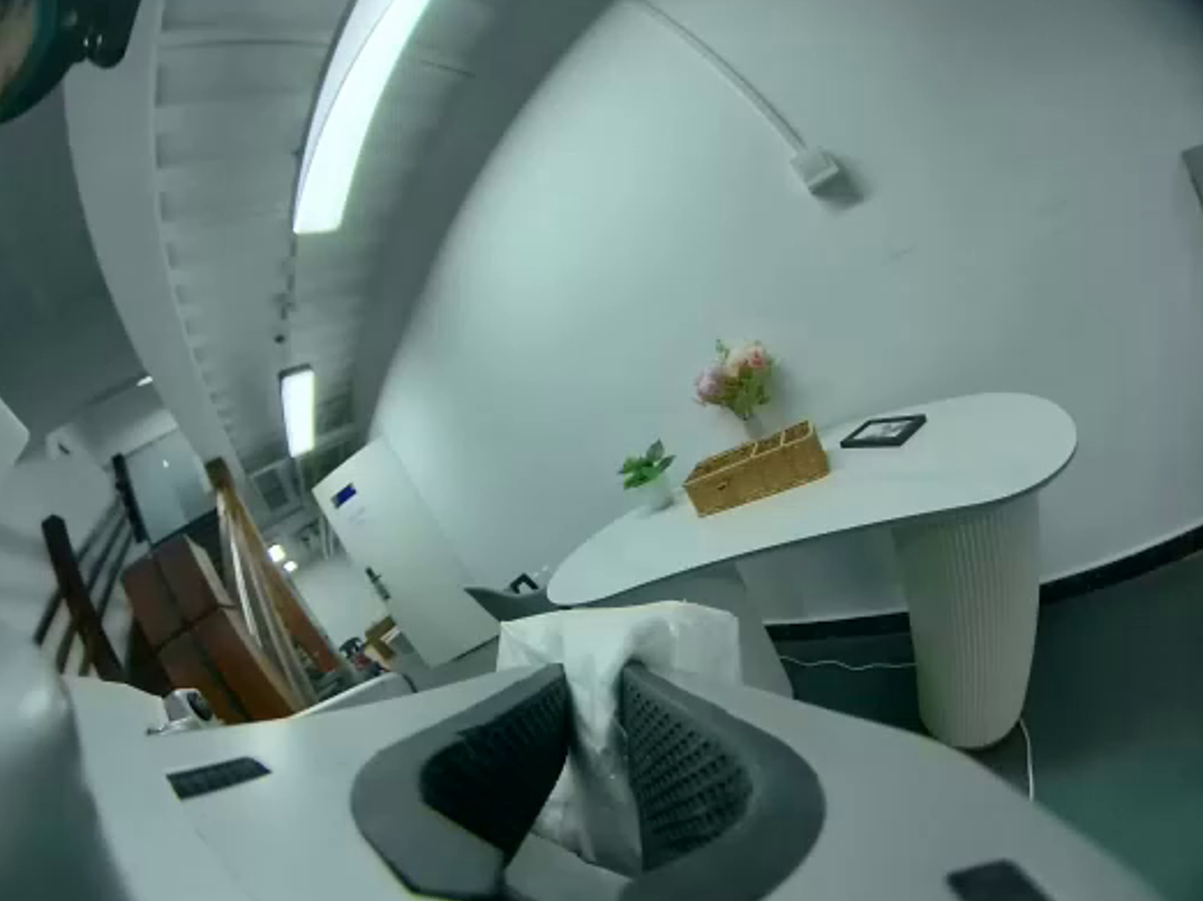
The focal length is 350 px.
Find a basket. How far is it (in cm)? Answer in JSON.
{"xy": [756, 467], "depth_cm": 72.1}
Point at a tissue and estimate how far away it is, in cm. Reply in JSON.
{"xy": [601, 710], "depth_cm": 9.7}
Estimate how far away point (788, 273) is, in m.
0.76
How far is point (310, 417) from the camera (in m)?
2.15
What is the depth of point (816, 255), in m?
0.70
